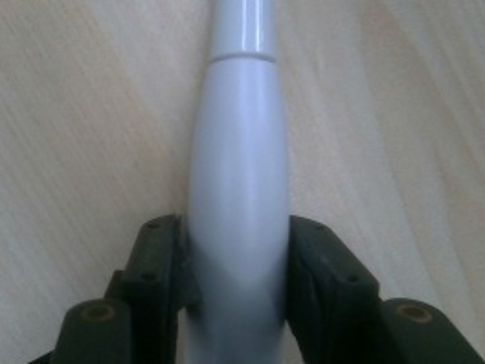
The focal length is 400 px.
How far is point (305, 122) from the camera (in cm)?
11.4
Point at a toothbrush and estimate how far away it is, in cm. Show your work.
Location: (239, 179)
Edge pixels: (188, 220), (287, 221)
Span in the image = sqrt((287 - 188)^2 + (221 - 220)^2) = 99 px
True span ≈ 2.2 cm
Depth = focal length * true span / span in the image = 400 * 2.2 / 99 = 8.9 cm
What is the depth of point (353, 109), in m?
0.11
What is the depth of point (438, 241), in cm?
12.1
